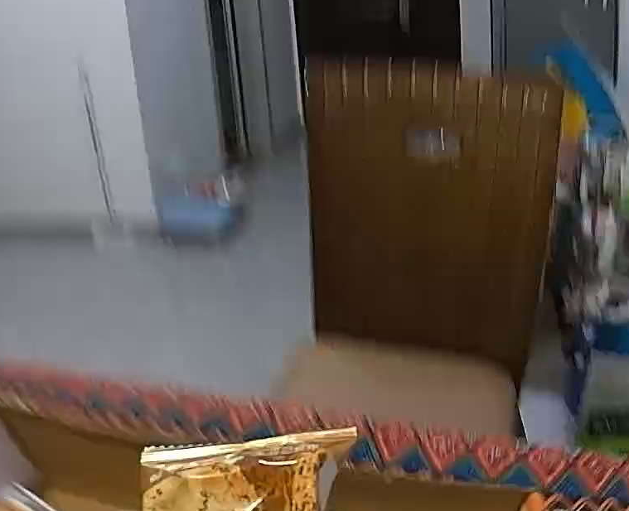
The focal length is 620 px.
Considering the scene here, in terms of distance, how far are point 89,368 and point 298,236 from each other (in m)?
1.183

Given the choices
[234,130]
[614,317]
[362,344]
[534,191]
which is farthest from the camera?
[234,130]

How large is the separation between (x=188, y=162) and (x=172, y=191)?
230mm

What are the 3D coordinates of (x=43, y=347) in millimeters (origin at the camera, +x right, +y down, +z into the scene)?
(-924, 293, 1949)

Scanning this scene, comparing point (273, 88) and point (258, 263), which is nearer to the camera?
point (258, 263)

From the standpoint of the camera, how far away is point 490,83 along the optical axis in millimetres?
901

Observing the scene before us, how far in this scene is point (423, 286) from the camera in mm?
968

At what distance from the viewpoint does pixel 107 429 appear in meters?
0.330

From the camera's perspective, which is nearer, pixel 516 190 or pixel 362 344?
pixel 516 190

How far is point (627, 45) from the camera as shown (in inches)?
85.05

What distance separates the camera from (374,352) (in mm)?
990

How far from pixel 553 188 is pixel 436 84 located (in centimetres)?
23.4

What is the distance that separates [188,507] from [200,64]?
321.5cm

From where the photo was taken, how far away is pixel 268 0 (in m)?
4.034

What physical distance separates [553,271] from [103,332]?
1.573m

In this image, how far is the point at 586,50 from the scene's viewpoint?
240.4 cm

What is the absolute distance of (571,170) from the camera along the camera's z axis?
1963mm

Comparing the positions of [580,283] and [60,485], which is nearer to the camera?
[60,485]

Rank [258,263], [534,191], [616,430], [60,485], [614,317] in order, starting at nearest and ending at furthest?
[60,485] → [534,191] → [616,430] → [614,317] → [258,263]

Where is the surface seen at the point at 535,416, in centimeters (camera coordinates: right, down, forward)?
(61.0, 41.0, 156.0)

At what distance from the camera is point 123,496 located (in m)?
0.341

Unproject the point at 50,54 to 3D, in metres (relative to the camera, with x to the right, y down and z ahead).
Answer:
(-1.138, -0.959, 2.505)

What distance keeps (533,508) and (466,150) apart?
0.713 metres
